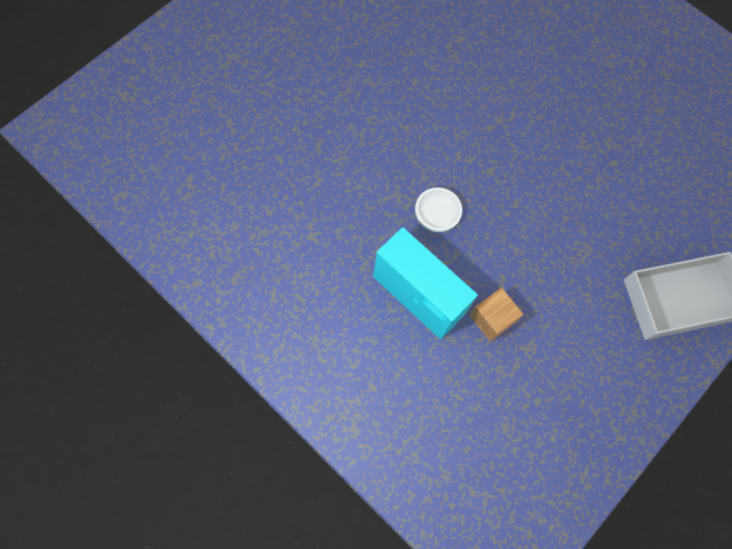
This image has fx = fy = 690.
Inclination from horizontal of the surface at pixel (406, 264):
0 degrees
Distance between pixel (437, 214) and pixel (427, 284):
0.179 m
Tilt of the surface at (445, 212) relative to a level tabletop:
1 degree
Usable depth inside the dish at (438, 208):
0.020 m
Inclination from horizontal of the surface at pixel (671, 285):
0 degrees
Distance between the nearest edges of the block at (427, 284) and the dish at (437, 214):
0.055 m
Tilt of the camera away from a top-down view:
19 degrees
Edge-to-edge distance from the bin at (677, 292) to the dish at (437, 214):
0.266 m
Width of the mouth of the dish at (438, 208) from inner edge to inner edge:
0.064 m
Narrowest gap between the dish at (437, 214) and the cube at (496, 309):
0.120 m
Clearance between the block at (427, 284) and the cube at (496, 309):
0.008 m
